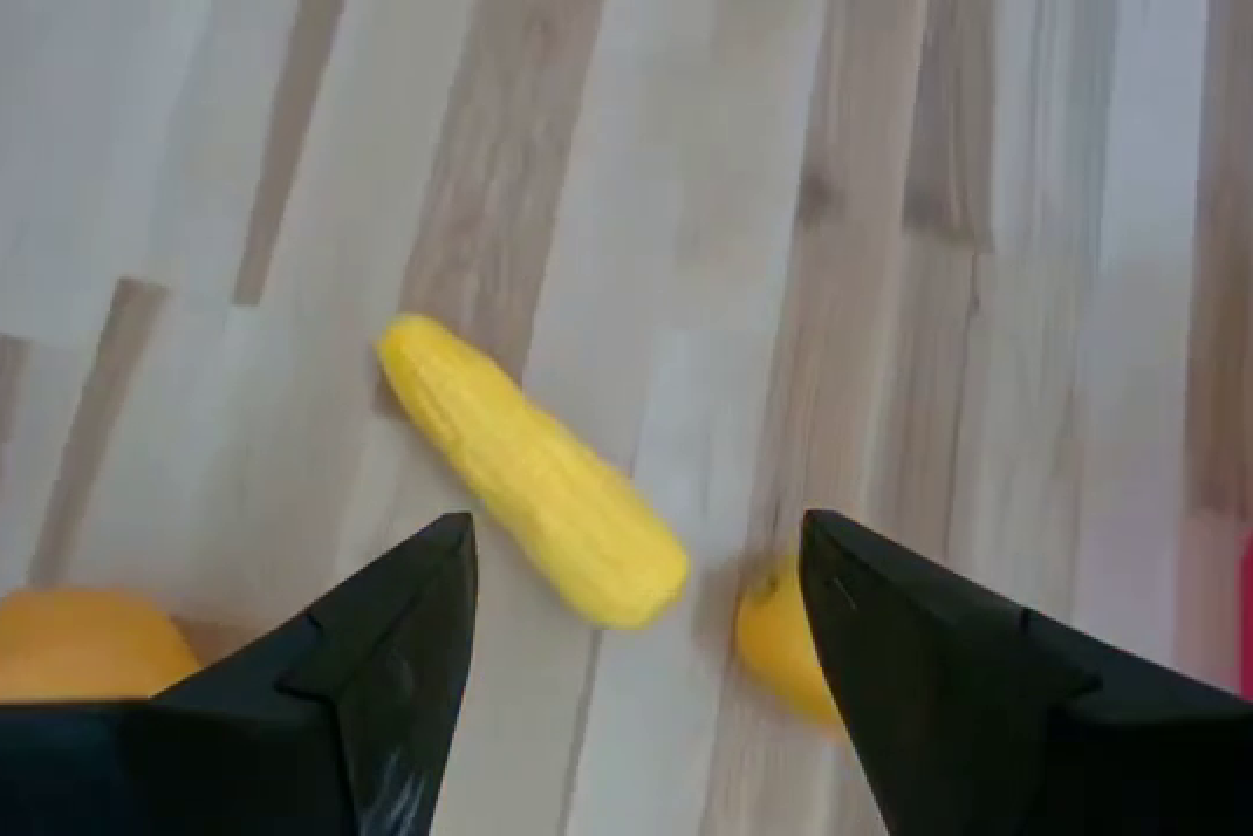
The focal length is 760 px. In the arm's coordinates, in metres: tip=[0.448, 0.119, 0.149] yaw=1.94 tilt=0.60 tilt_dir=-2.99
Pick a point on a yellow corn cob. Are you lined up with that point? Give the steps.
Yellow corn cob: pixel (563, 499)
Going straight down, the gripper lands at: (547, 569)
Error right in the picture ≈ 0.003 m
Error up in the picture ≈ 0.020 m
Picture right, in the arm's axes = (cos(yaw), sin(yaw)) = (cos(1.94), sin(1.94)) = (-0.361, 0.933)
Picture up, in the arm's axes = (-sin(yaw), cos(yaw)) = (-0.933, -0.361)
Move = error right * picture right + error up * picture up = 0.003 * (-0.361, 0.933) + 0.020 * (-0.933, -0.361) = (-0.020, -0.004) m
New position = tip + move = (0.448, 0.119) + (-0.020, -0.004) = (0.428, 0.115) m
Distance to move = sqrt((-0.020)^2 + (-0.004)^2) = 0.02040 m
Lined up (within 0.02 m)? 0.02040 >= 0.02, so no
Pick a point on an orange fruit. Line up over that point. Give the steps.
Orange fruit: pixel (73, 645)
Going straight down, the gripper lands at: (547, 569)
Error right in the picture ≈ -0.118 m
Error up in the picture ≈ -0.020 m
Picture right, in the arm's axes = (cos(yaw), sin(yaw)) = (cos(1.94), sin(1.94)) = (-0.361, 0.933)
Picture up, in the arm's axes = (-sin(yaw), cos(yaw)) = (-0.933, -0.361)
Move = error right * picture right + error up * picture up = -0.118 * (-0.361, 0.933) + (-0.020) * (-0.933, -0.361) = (0.061, -0.103) m
New position = tip + move = (0.448, 0.119) + (0.061, -0.103) = (0.509, 0.016) m
Distance to move = sqrt(0.061^2 + (-0.103)^2) = 0.120 m
Lined up already (within 0.02 m)? 0.120 >= 0.02, so no
